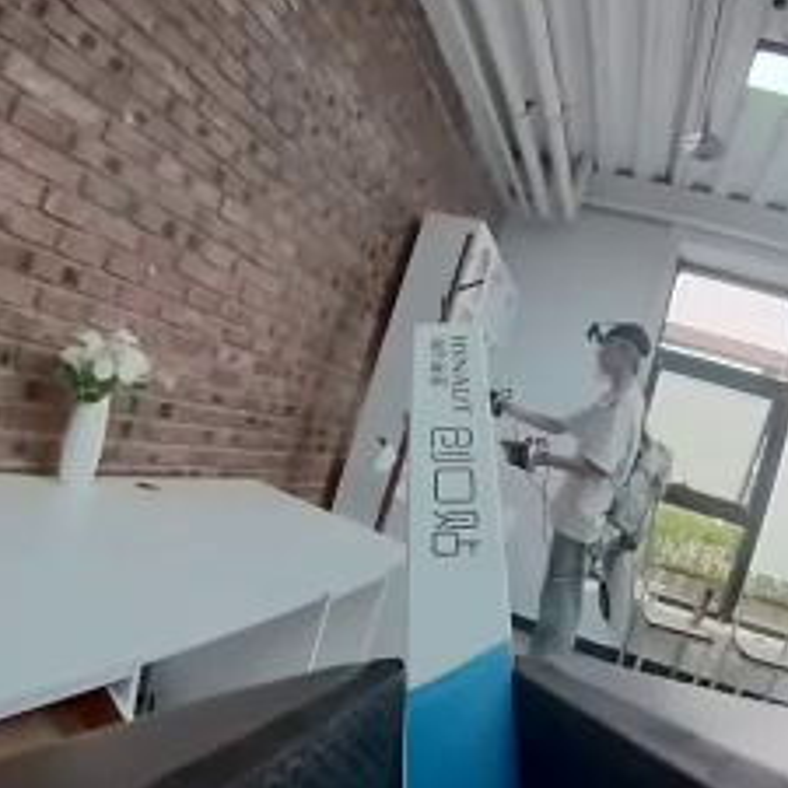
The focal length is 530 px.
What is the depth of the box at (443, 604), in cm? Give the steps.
True size ≈ 2.0 cm
Endpoints: (408, 607), (506, 601)
Size in the image = √((506 − 408)² + (607 − 601)²) = 98 px
Depth = focal length × true size / size in the image = 530 × 2.0 / 98 = 10.8 cm
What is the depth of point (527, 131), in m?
2.386
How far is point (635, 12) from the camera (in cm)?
188.3
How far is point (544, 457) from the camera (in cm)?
215.8
